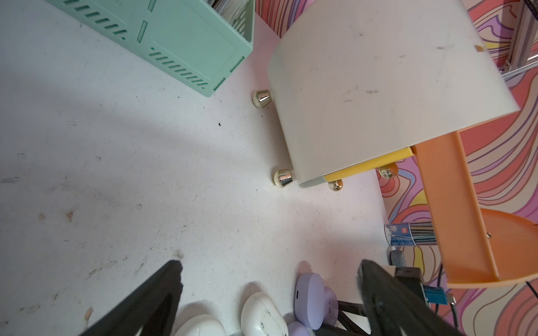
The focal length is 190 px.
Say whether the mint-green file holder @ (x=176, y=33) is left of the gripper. Yes.
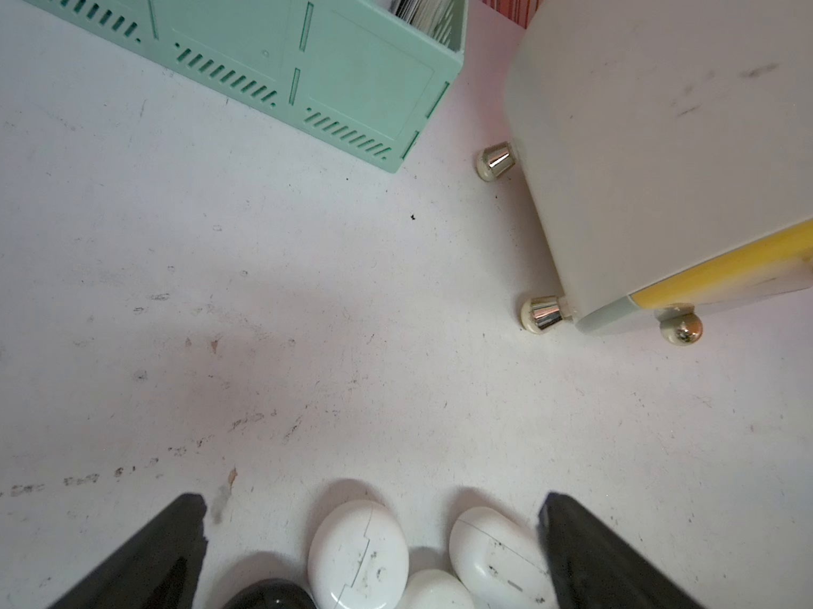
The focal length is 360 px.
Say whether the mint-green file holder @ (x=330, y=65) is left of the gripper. Yes.
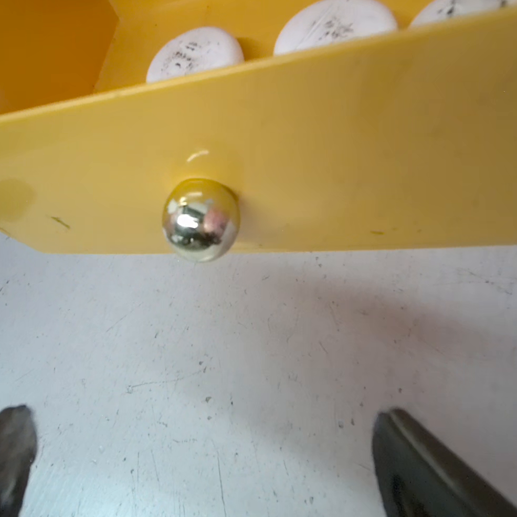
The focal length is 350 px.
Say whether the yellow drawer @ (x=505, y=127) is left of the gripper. No.
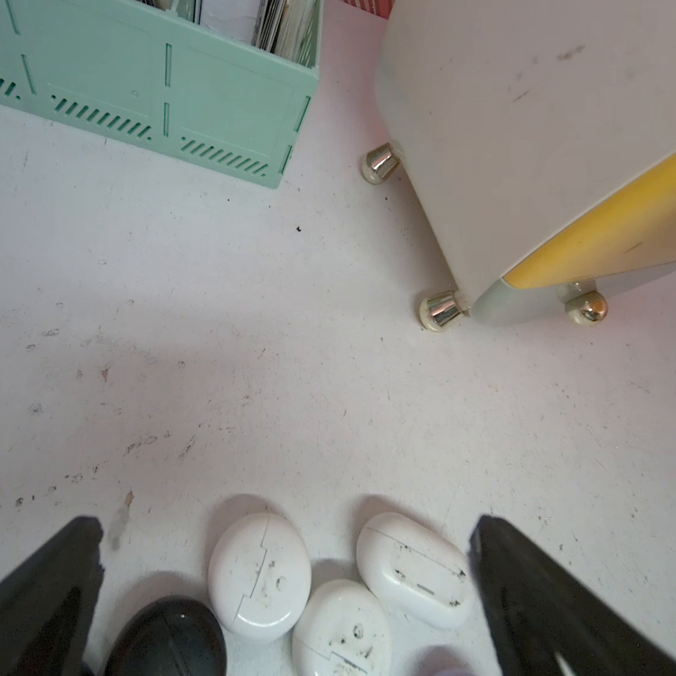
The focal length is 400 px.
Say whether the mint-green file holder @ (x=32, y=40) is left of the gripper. Yes.
